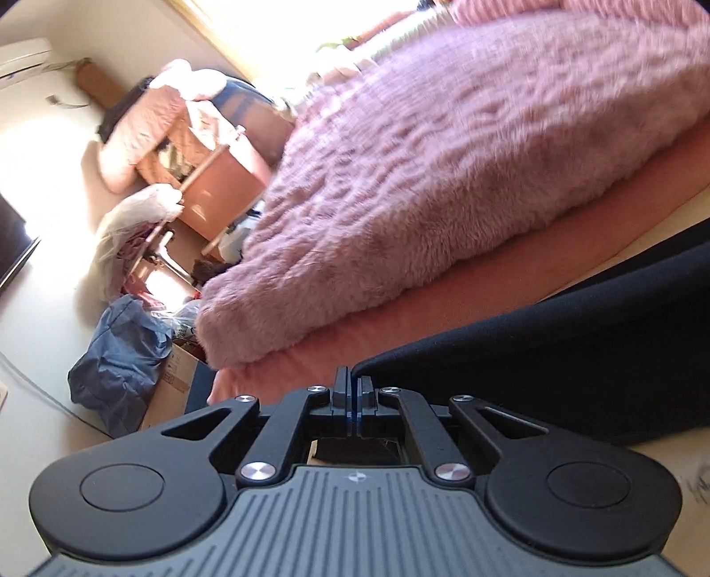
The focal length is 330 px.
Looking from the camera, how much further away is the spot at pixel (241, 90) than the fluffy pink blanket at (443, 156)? 119.0cm
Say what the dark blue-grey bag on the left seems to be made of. It seems to be made of thin, crinkled plastic.
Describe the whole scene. A tilted view shows a bed with a fluffy pink blanket over a salmon-pink sheet, with black fabric to the right in front of it. Bags, clothes and other belongings are piled against a pale wall on the left. A dark gripper with two jaws is visible at the bottom of the photo.
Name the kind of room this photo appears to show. It appears to be a bedroom.
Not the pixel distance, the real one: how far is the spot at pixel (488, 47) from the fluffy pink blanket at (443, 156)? 73.6cm
